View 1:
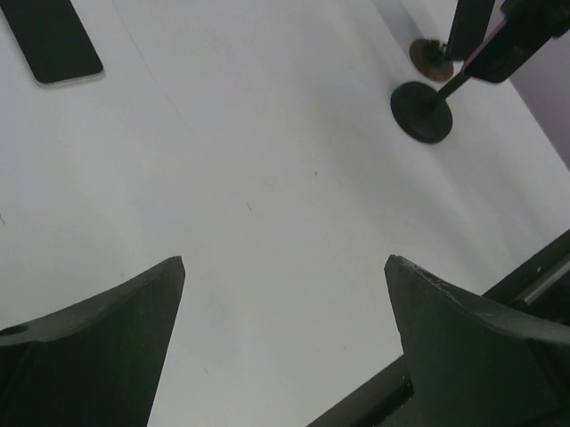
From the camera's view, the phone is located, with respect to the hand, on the left.
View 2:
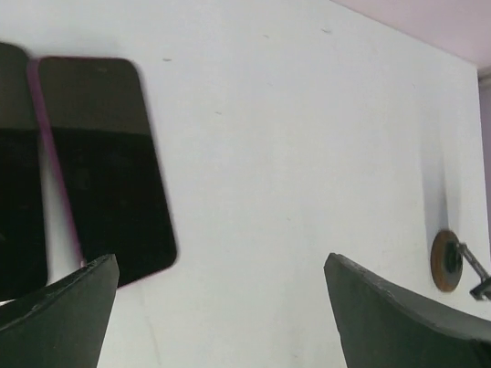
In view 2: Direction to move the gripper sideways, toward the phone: left.
